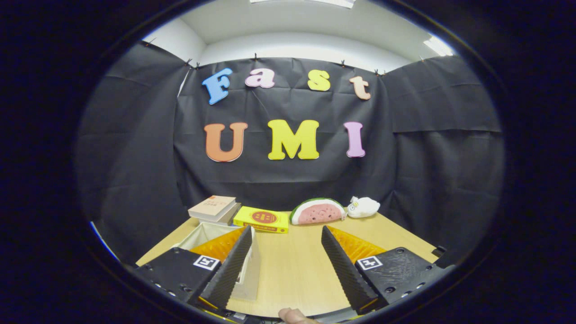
What's the depth to the flat yellow box located at (261, 220) in cm? Answer in JSON.

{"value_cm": 63.5}

depth from camera for the small white plush toy located at (364, 206)
[cm] Answer in JSON.

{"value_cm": 71.4}

Please report the distance between the lens and the watermelon-slice plush located at (317, 211). [cm] Answer in JSON.

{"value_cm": 69.6}

Report the depth value at the surface at (354, 104). [cm] Answer in JSON.

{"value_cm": 101.2}

What depth does the camera see the surface at (348, 153) at in cm? Answer in JSON.

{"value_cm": 102.7}

Distance of the flat yellow box located at (261, 220) relative to the watermelon-slice plush located at (317, 211) in cm? Answer in JSON.

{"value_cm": 28.5}

So how far away from us is the surface at (337, 151) in this picture in cm? Answer in JSON.

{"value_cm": 101.8}

